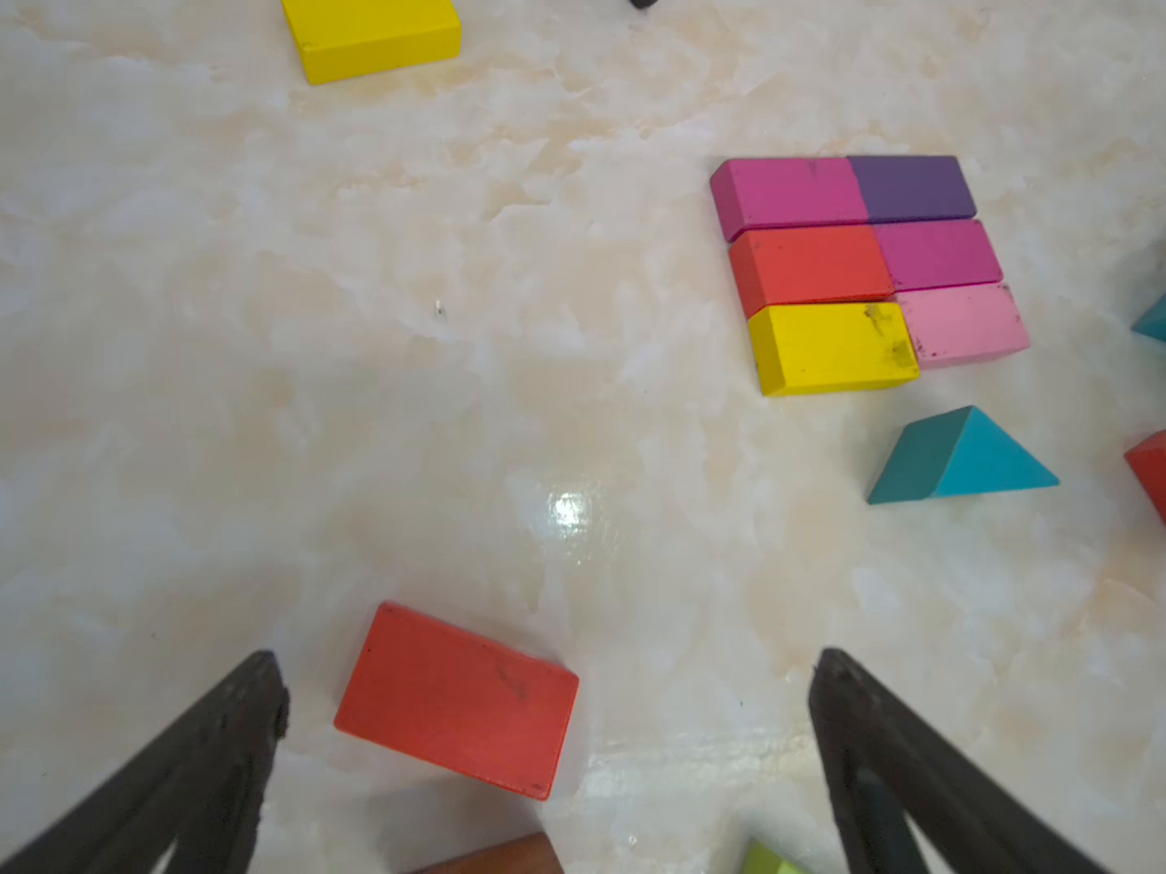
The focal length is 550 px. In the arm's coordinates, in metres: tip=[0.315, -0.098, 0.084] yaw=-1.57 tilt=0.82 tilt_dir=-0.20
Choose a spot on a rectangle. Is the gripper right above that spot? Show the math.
Rectangle: pixel (448, 697)
Going straight down, the gripper lands at: (504, 643)
Gap right in the image ≈ -0.015 m
Gap up in the image ≈ -0.012 m
Image right, in the arm's axes = (cos(yaw), sin(yaw)) = (cos(-1.57), sin(-1.57)) = (0.001, -1.000)
Image up, in the arm's axes = (-sin(yaw), cos(yaw)) = (1.000, 0.001)
Move = gap right × image right + gap up × image up = -0.015 × (0.001, -1.000) + (-0.012) × (1.000, 0.001) = (-0.012, 0.015) m
Target = tip + move = (0.315, -0.098) + (-0.012, 0.015) = (0.303, -0.083) m
Length of the move = √((-0.012)² + 0.015²) = 0.019 m
Lined up (within 0.02 m)? 0.019 < 0.02, so yes
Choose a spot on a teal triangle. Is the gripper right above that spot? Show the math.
Teal triangle: pixel (993, 464)
Going straight down, the gripper lands at: (504, 643)
Gap right in the image ≈ 0.164 m
Gap up in the image ≈ 0.051 m
Image right, in the arm's axes = (cos(yaw), sin(yaw)) = (cos(-1.57), sin(-1.57)) = (0.001, -1.000)
Image up, in the arm's axes = (-sin(yaw), cos(yaw)) = (1.000, 0.001)
Move = gap right × image right + gap up × image up = 0.164 × (0.001, -1.000) + 0.051 × (1.000, 0.001) = (0.051, -0.164) m
Target = tip + move = (0.315, -0.098) + (0.051, -0.164) = (0.366, -0.262) m
Length of the move = √(0.051² + (-0.164)²) = 0.172 m
Lined up (within 0.02 m)? 0.172 ≥ 0.02, so no
